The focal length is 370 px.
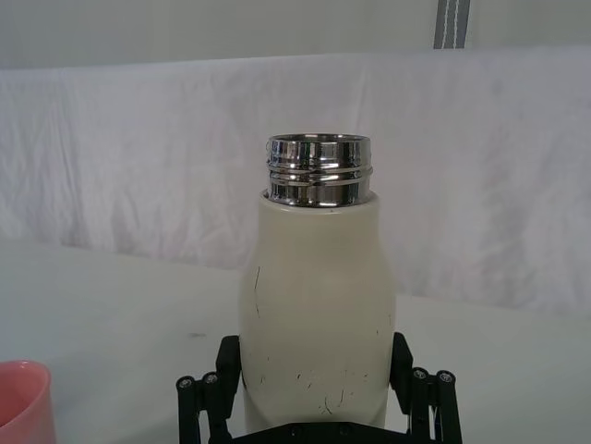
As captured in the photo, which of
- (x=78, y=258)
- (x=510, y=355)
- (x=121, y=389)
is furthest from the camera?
(x=78, y=258)

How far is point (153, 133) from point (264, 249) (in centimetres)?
54.1

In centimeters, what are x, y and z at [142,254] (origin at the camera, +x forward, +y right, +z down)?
(68.8, -29.6, 5.1)

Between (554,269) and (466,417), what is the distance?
30.3 centimetres

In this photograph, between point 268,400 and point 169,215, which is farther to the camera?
point 169,215

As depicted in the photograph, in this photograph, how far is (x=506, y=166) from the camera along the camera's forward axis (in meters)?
0.465

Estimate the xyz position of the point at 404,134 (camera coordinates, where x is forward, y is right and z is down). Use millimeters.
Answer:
(487, 143, -125)

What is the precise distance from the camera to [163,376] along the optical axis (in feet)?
1.106

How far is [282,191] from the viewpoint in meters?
0.138

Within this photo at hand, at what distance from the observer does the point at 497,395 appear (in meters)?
0.309

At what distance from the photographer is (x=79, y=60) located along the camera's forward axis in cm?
89.3

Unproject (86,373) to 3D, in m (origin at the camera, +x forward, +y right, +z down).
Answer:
(0.342, -0.201, 0.138)

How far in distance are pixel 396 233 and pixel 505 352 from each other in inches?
8.46

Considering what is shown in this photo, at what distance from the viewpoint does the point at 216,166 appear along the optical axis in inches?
23.06

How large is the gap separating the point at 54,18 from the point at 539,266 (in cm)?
115.1

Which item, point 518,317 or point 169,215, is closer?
point 518,317

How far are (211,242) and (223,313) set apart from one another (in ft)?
0.713

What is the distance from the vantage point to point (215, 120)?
563 millimetres

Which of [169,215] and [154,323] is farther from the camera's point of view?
[169,215]

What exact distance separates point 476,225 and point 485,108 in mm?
153

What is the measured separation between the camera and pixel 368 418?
0.150 meters

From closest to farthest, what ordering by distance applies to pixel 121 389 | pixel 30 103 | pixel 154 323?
pixel 121 389
pixel 154 323
pixel 30 103

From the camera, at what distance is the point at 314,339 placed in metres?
0.138
